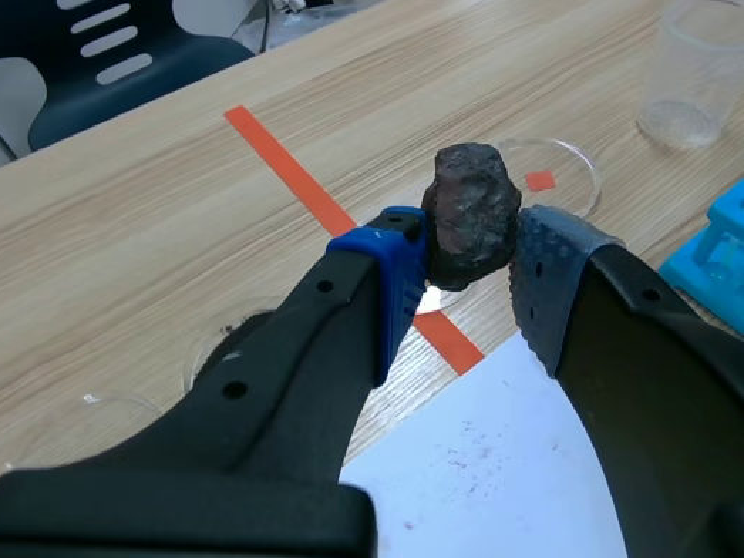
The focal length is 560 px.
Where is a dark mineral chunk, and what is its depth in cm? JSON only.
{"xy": [470, 202], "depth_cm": 13.5}
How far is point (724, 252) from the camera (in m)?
0.348
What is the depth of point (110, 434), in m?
0.307
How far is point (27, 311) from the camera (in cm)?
36.1
